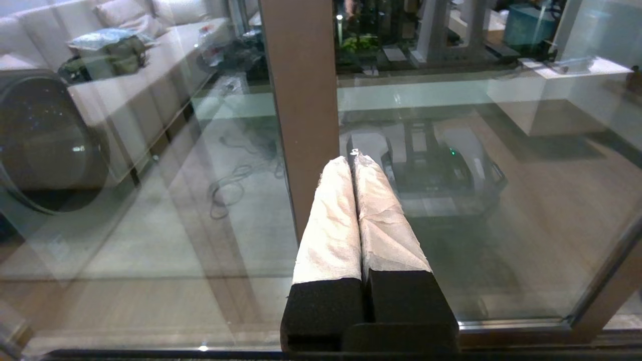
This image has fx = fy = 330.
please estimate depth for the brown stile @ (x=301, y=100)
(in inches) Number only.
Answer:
15.9
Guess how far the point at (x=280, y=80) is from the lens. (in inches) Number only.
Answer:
15.1
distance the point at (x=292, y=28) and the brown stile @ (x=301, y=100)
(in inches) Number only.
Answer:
3.3
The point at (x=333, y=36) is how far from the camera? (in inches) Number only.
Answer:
14.1
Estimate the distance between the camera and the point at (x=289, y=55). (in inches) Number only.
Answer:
14.5
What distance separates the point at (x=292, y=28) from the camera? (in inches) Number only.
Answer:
13.7
